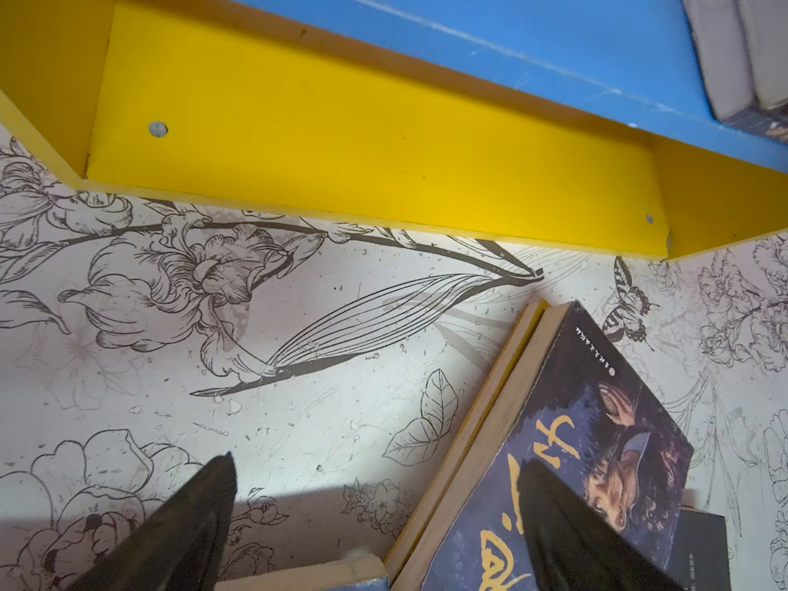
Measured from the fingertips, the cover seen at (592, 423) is 19.3 cm away.
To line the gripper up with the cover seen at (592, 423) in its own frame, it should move 14.5 cm right and 8.4 cm down.
